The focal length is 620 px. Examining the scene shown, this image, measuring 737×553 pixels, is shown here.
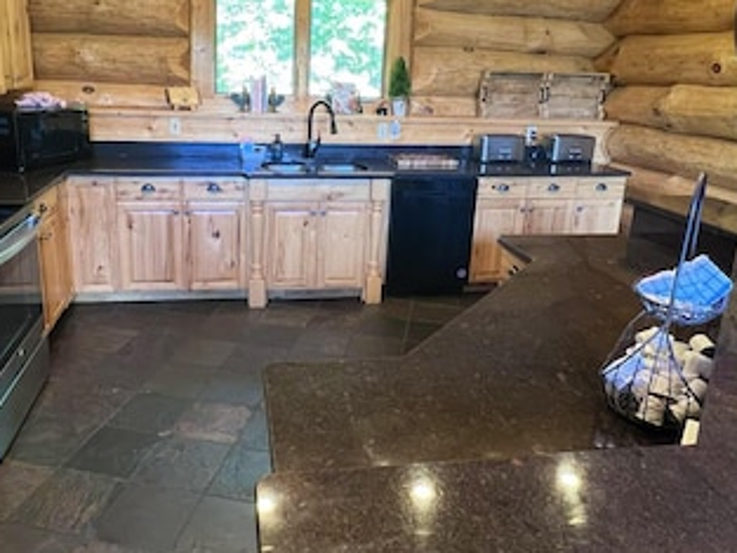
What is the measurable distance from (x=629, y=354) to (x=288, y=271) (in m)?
2.86

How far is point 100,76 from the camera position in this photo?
12.5 ft

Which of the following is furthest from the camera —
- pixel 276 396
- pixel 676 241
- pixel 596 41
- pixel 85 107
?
pixel 596 41

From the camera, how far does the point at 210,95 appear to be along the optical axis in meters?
4.03

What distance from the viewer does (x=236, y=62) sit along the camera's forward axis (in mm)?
4068

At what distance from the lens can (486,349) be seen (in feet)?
5.12

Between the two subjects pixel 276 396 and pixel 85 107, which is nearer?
pixel 276 396

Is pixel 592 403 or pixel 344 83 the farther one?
pixel 344 83

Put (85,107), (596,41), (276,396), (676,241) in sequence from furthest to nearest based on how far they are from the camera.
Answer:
(596,41), (85,107), (676,241), (276,396)

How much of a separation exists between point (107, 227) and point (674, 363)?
10.5 ft

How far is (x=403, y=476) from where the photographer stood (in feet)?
2.99

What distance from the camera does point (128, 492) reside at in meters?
2.31

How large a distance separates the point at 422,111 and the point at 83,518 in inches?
130

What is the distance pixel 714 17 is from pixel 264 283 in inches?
126

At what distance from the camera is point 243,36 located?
4.04m

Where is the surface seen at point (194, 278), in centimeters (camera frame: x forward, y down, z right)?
(384, 0, -111)

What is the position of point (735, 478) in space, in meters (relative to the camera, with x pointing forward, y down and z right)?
(0.96, 0.28, 0.52)

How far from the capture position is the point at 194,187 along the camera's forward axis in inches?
143

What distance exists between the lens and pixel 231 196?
3.70 metres

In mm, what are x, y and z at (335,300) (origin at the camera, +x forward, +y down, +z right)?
(4144, 135, -240)

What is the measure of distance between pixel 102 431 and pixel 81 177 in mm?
1561

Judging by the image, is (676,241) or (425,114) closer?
(676,241)

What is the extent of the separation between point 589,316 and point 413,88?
2.95 meters
